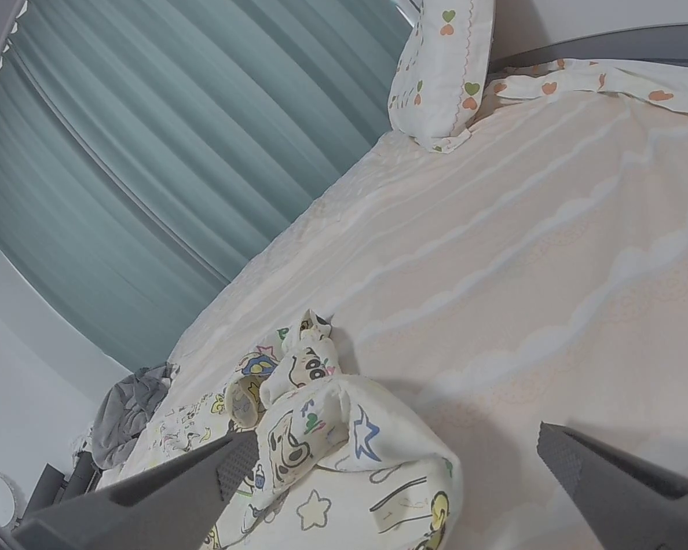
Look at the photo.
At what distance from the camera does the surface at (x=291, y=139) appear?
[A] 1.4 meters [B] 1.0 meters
[A] 1.4 meters
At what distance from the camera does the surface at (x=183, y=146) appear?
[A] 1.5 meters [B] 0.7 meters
[A] 1.5 meters
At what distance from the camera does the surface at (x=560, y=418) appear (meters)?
0.1 meters.
